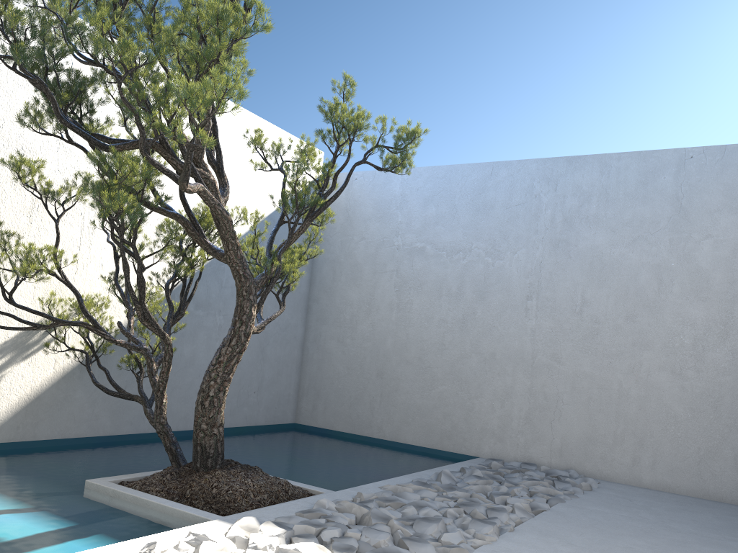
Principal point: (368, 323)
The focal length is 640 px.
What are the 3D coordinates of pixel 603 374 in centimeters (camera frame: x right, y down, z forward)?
(195, 43, 531)

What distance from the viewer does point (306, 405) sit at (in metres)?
6.87

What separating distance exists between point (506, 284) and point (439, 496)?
2.54 m

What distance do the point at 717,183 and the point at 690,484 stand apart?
2356mm

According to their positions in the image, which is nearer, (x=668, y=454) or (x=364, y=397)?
(x=668, y=454)

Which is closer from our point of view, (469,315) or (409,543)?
(409,543)

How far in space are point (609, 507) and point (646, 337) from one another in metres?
1.63

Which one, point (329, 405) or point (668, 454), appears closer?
point (668, 454)

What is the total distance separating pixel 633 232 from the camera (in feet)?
17.4

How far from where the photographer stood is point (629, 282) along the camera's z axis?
5.27 metres

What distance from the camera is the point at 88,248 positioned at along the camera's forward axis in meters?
4.70

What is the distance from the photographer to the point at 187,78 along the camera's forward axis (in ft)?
8.80

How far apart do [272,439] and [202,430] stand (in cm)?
246

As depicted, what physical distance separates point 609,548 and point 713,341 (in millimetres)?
2464

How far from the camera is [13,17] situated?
2.69 meters

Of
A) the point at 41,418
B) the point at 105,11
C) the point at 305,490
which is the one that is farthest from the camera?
the point at 41,418

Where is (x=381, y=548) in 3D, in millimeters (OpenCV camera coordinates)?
(54, 960, 2710)

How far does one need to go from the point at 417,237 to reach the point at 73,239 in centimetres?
316

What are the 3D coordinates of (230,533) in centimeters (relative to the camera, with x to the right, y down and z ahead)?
(-60, 91, 274)

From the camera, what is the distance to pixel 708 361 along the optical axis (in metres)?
4.92

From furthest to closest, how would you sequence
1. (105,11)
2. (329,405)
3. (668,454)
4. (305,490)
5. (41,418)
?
(329,405) > (668,454) > (41,418) > (305,490) > (105,11)

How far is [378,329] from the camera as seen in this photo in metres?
6.49

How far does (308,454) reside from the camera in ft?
17.4
